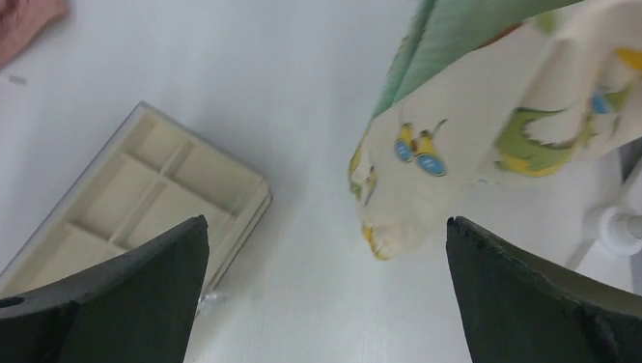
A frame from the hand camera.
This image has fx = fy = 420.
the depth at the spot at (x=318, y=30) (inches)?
I'd say 20.6 inches.

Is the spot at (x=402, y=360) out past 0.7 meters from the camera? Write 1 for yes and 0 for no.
0

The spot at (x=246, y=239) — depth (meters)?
The spot at (x=246, y=239) sits about 0.451 meters away.

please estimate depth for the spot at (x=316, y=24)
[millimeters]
About 525 millimeters from the camera.

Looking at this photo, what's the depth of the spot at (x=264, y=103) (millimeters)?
496 millimeters, roughly.

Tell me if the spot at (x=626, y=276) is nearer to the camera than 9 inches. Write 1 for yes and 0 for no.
0

